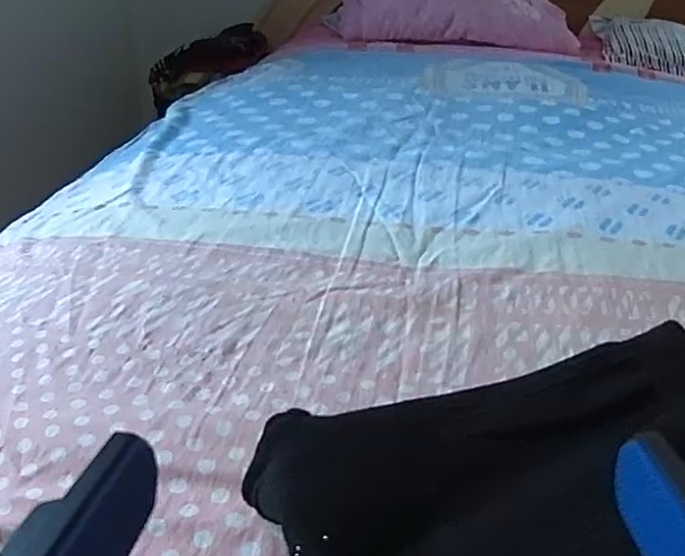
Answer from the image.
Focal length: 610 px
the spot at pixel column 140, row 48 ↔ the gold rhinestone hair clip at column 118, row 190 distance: Not visible.
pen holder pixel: No pen holder visible.
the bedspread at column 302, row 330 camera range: 42cm.
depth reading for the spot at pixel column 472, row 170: 68cm.
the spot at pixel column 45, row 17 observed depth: 144cm.
